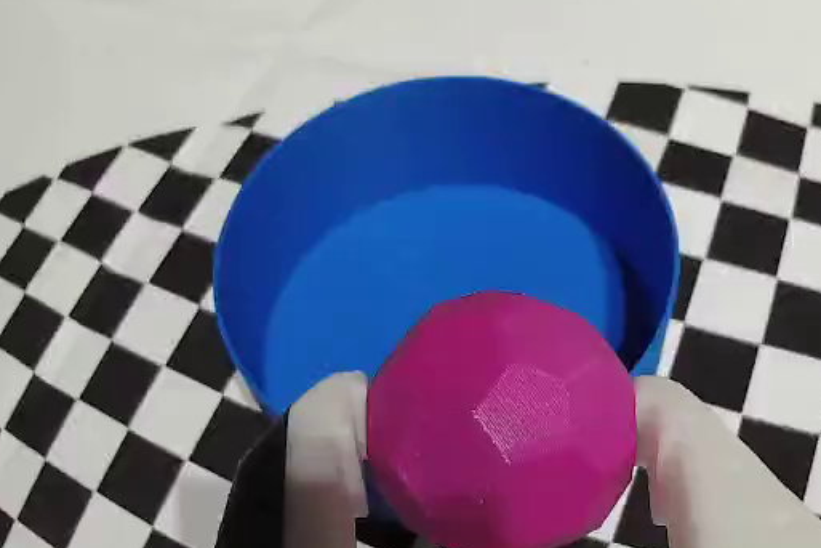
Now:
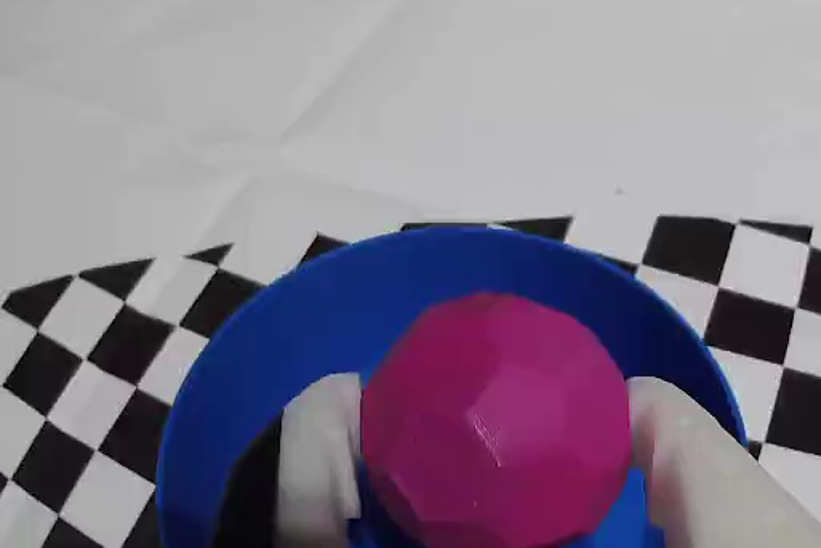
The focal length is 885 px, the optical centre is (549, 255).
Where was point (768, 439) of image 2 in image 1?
[707, 256]
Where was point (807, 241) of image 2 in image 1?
[745, 103]
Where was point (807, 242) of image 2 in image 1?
[745, 105]
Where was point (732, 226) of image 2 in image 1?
[680, 90]
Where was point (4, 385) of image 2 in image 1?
[61, 239]
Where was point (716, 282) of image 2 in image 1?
[665, 134]
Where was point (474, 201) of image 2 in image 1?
[467, 71]
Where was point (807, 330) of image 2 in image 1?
[744, 176]
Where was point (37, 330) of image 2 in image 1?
[91, 193]
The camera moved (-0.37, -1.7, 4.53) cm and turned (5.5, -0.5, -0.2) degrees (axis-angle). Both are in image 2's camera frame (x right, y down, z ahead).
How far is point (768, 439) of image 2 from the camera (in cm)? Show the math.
Match in image 1: (707, 256)
Lens distortion: too large to triangulate
Estimated depth: about 18.1 cm
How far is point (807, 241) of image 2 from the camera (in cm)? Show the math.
Match in image 1: (745, 103)
Lens distortion: too large to triangulate
Estimated depth: about 21.9 cm
